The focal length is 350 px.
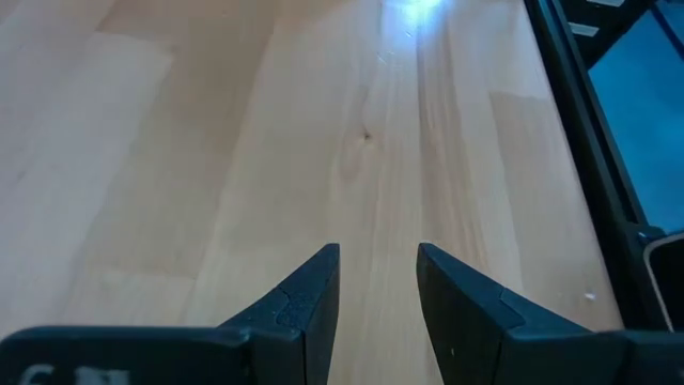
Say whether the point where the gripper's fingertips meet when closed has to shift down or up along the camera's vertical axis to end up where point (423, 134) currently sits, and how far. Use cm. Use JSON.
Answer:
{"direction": "up", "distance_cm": 5.4}

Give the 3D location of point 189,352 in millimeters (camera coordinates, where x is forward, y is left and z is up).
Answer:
(35, 16, -16)

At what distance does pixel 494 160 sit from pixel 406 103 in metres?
0.06

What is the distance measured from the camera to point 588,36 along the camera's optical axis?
0.49 metres

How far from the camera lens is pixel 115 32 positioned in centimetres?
19.7

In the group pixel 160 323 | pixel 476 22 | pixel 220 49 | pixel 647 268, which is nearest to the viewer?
pixel 160 323

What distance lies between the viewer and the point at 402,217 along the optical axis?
16.6 centimetres

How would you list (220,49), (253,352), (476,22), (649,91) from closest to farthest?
(253,352)
(220,49)
(476,22)
(649,91)

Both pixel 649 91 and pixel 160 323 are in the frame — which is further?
pixel 649 91

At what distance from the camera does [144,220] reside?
0.479ft

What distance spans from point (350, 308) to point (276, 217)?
5.1 cm

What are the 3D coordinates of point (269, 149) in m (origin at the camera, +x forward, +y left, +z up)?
(0.174, 0.038, 0.023)

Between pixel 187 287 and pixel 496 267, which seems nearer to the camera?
pixel 187 287

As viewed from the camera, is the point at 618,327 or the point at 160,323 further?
the point at 618,327

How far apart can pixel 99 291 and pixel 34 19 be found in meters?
0.17

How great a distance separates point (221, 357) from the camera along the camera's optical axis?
35mm

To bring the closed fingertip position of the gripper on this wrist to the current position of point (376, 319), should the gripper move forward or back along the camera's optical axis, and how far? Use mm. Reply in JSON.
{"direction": "forward", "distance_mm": 32}

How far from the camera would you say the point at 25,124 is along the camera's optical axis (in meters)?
0.16

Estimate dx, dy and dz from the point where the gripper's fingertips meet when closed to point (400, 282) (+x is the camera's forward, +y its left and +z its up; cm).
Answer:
(4.1, -1.4, -1.9)

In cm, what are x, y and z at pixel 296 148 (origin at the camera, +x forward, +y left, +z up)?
(17.7, 2.5, 2.4)

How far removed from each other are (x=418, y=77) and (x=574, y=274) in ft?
0.46

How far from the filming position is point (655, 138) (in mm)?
1551

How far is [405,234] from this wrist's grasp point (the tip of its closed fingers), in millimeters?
56

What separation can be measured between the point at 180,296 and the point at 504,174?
17.0 cm

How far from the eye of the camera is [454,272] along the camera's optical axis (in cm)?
8.3

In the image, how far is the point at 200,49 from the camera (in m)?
0.20

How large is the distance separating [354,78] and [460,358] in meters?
0.17
